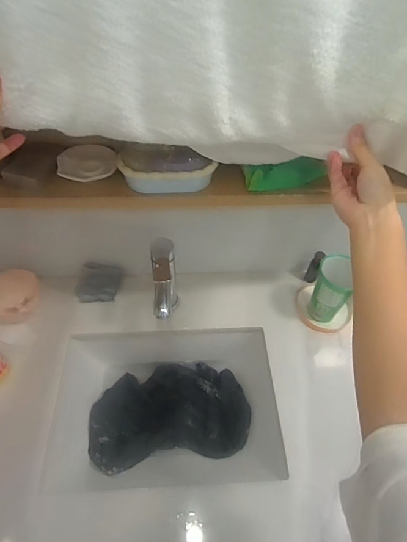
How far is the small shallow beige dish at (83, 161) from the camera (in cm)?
50.8
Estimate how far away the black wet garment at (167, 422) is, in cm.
72.6
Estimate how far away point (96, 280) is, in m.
0.73
